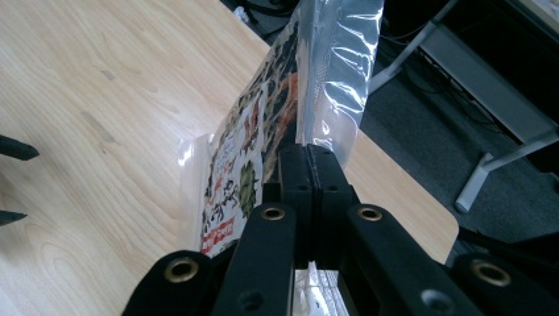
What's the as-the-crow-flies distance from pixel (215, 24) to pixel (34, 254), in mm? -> About 446 mm.
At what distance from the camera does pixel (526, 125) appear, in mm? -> About 1312 mm.
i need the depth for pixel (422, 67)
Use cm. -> About 178.4 cm.
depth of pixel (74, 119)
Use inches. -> About 14.9 in.
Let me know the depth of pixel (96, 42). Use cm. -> About 44.0 cm.
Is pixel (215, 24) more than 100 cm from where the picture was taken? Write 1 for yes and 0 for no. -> 0
